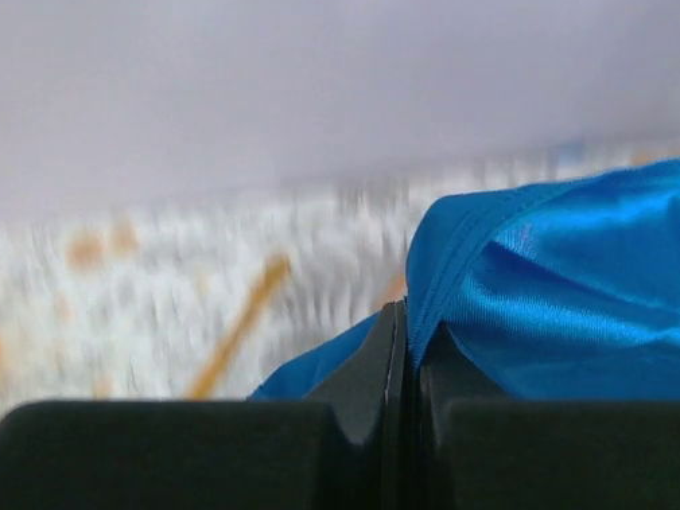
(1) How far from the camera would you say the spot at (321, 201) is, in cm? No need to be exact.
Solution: ~64 cm
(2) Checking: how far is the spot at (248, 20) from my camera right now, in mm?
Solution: ~458 mm
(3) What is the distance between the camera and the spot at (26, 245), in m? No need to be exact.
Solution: ~0.67 m
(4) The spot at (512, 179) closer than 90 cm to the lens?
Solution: yes
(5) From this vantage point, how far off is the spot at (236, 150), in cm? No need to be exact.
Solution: ~59 cm
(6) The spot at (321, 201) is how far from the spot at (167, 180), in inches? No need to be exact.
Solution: ~6 in
